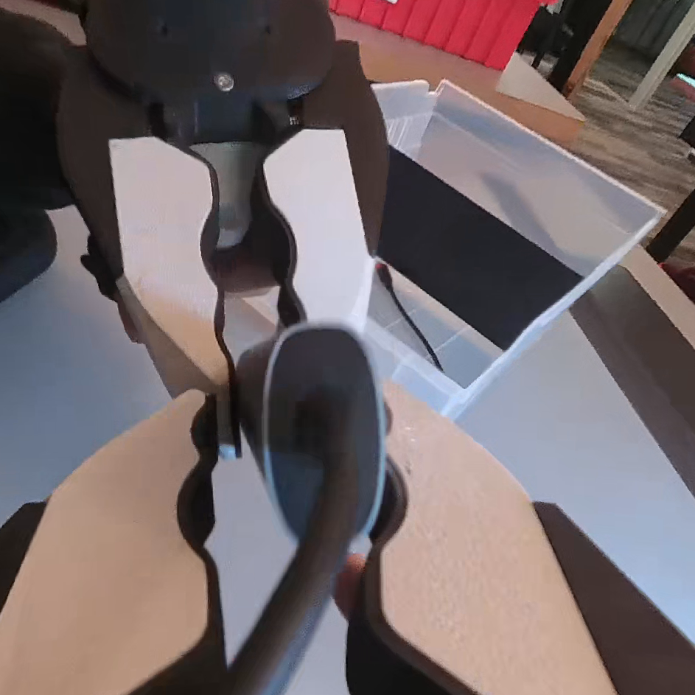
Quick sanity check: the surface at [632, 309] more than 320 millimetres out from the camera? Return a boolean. True
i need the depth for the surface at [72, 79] 17.4 centimetres
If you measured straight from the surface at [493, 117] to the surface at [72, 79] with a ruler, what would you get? 42.6 centimetres
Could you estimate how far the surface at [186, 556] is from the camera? 7.8 centimetres
